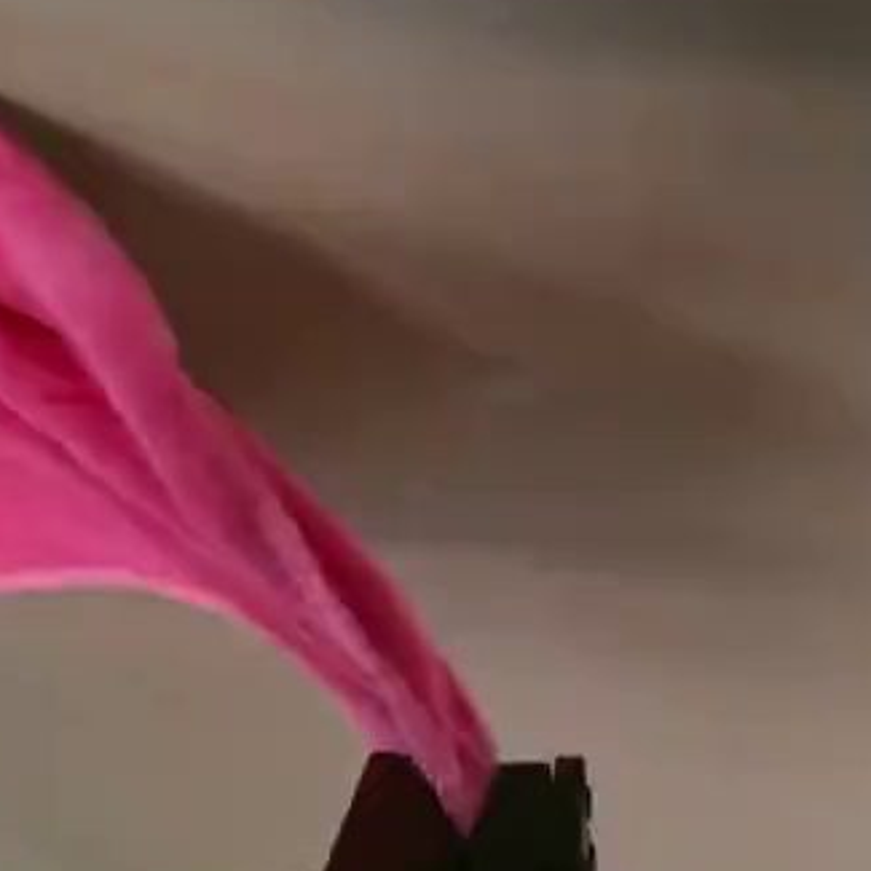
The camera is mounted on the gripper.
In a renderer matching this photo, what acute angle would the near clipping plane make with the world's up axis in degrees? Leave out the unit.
56
